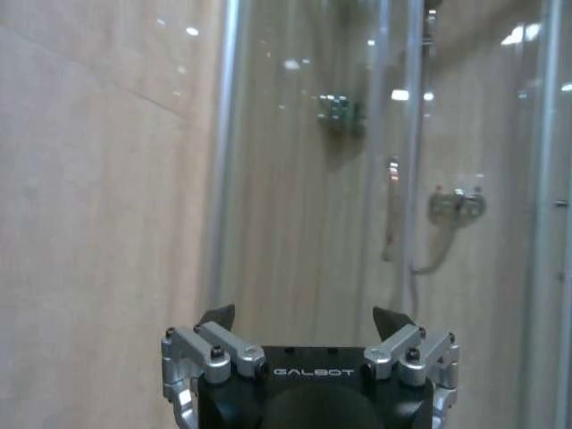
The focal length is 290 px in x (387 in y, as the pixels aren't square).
- measured distance the point at [307, 332] to the point at [334, 54] (millimeters): 992
- depth at the point at [521, 243] (millimeters): 1056
- larger camera distance the point at [45, 265] or the point at [535, 80]: point at [535, 80]
